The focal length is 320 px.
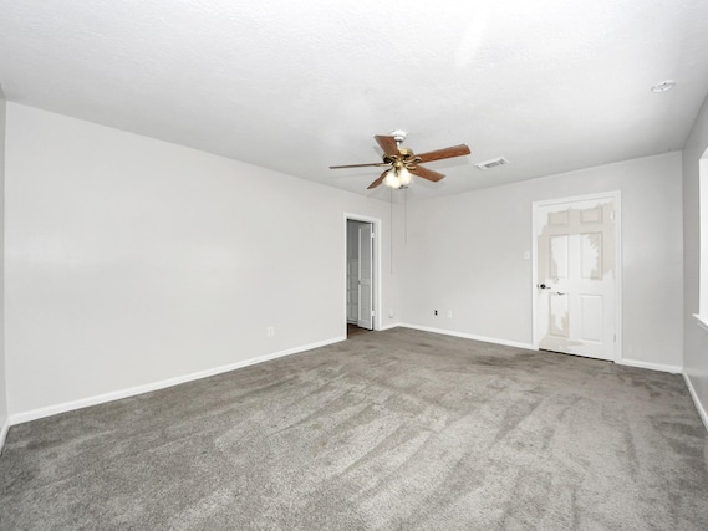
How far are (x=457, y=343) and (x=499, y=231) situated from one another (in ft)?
6.00

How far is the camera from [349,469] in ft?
6.20

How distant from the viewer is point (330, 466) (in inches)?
75.6

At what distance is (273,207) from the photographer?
416cm

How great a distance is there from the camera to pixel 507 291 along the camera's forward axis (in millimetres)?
4670

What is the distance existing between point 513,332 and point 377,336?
6.89 feet

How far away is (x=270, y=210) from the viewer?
4.13 meters

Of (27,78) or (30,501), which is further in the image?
(27,78)

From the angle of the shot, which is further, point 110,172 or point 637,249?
point 637,249

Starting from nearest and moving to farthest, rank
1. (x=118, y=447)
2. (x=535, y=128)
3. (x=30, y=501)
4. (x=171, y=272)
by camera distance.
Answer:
(x=30, y=501), (x=118, y=447), (x=535, y=128), (x=171, y=272)

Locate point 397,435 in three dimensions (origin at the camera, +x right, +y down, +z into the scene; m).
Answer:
(0.32, 1.21, 2.24)

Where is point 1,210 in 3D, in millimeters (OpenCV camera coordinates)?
(-2568, -401, 2447)

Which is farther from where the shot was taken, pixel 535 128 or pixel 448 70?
pixel 535 128

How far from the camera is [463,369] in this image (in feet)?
11.7

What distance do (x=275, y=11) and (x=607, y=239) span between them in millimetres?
4232

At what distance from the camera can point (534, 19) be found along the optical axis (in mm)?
1552

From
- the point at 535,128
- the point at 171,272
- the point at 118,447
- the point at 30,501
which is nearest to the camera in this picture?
the point at 30,501

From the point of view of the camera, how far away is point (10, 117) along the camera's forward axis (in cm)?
256

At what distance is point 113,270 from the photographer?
9.81 ft

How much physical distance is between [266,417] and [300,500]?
39.3 inches

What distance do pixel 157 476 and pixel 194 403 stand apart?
1.01m

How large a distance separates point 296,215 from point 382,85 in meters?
2.53

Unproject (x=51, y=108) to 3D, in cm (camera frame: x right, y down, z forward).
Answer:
(-241, -126, 266)
